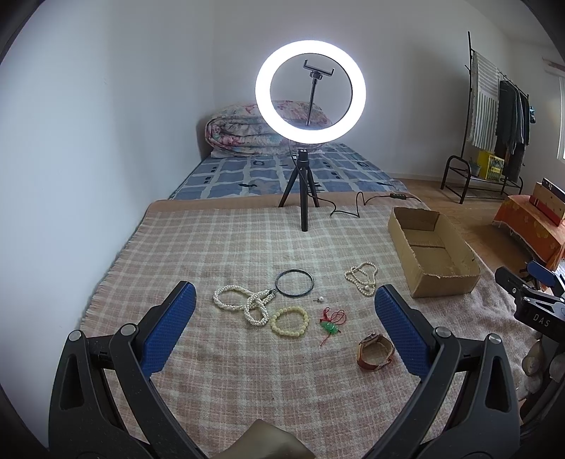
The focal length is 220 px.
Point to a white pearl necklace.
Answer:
[248, 316]

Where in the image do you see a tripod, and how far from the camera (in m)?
(305,197), 0.555 m

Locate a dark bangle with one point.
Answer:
(294, 284)

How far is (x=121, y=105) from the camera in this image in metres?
0.404

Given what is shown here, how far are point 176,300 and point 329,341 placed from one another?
276mm

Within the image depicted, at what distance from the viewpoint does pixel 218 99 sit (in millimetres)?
1448

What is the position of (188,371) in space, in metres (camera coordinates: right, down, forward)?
(-0.135, 0.213, 0.235)

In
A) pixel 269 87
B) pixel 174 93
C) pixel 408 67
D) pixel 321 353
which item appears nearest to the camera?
pixel 321 353

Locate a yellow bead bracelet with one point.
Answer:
(289, 320)

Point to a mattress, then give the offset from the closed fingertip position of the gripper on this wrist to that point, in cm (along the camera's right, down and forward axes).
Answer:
[282,173], offset (-0.3, -25.7, 84.0)

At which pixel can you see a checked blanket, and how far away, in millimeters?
[225,247], 485 millimeters

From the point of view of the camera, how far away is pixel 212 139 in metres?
1.124

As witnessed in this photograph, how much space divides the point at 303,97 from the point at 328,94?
207 mm

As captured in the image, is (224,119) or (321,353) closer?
(321,353)

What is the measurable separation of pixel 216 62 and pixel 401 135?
67.51 inches

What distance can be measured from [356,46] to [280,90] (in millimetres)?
757

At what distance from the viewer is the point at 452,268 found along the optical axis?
1.273ft

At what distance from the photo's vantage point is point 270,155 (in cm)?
124.0

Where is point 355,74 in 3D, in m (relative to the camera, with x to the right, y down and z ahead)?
(0.164, -0.340, 0.395)

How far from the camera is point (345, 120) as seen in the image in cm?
46.5

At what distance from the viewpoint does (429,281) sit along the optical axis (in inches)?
12.42

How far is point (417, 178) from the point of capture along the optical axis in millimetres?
1923

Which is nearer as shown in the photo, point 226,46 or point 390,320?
point 390,320
